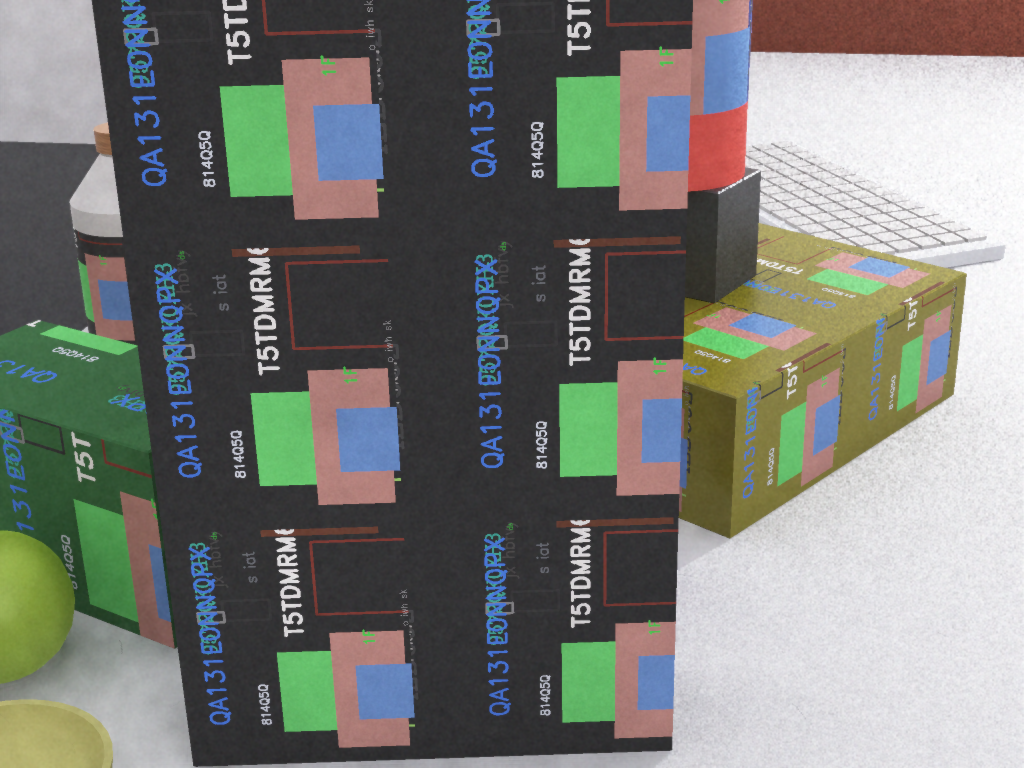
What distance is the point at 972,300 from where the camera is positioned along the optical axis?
1010 millimetres

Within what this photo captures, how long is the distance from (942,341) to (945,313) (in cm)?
1.7

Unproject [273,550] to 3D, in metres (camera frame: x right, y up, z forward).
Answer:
(-0.085, -0.060, 0.543)

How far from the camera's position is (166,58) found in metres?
0.47

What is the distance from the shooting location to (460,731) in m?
0.58

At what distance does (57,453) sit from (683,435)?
289mm

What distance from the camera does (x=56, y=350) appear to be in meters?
0.71

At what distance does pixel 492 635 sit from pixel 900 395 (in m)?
0.35

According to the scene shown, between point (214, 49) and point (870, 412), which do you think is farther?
point (870, 412)

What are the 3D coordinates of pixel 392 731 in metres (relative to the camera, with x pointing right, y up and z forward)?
(-0.045, -0.132, 0.576)

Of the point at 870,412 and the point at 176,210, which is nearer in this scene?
the point at 176,210

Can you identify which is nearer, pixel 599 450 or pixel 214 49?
pixel 214 49

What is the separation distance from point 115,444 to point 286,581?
0.12m

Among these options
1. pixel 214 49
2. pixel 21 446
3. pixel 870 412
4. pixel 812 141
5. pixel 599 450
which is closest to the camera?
pixel 214 49

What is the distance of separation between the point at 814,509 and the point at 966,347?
24.0 cm

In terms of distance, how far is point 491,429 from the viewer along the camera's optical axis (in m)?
0.53

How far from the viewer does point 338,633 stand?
1.830 feet

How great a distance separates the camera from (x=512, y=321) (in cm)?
50.9

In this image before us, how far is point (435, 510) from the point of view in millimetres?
538

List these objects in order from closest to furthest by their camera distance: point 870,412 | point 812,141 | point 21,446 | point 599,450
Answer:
point 599,450, point 21,446, point 870,412, point 812,141

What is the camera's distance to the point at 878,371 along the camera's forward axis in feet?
2.61

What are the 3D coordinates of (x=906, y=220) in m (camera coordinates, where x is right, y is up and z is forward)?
(0.290, 0.120, 1.113)

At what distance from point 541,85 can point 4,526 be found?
35.8cm
